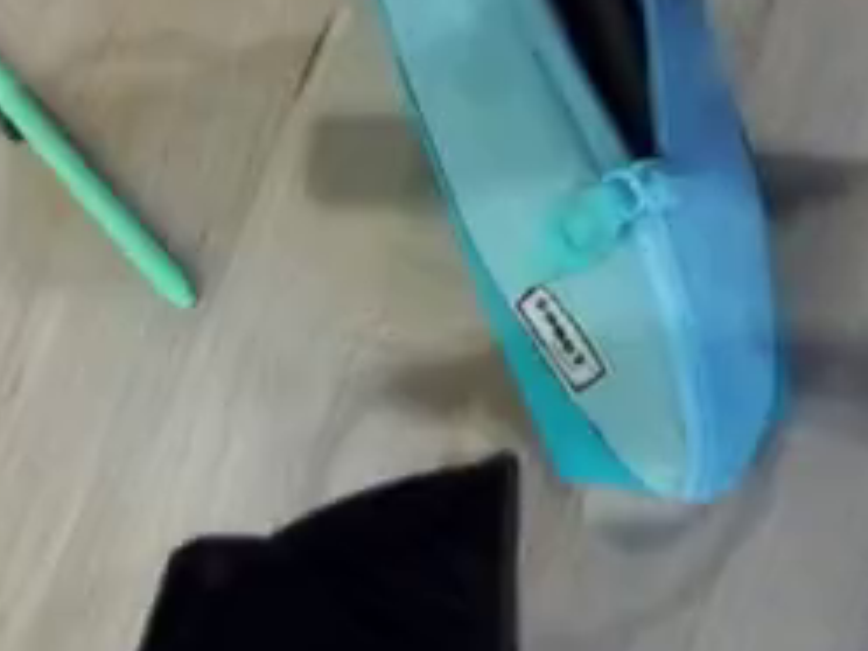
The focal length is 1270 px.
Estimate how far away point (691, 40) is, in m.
0.323
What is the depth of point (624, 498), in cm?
39.7
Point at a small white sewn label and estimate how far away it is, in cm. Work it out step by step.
Position in the image: (568, 348)
Opposite edges: (525, 292), (593, 382)
Span in the image = sqrt((593 - 525)^2 + (382 - 292)^2) = 113 px
Physical span: about 3.1 cm
Depth = focal length * physical span / span in the image = 1270 * 3.1 / 113 = 34.8 cm
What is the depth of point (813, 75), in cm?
40.3
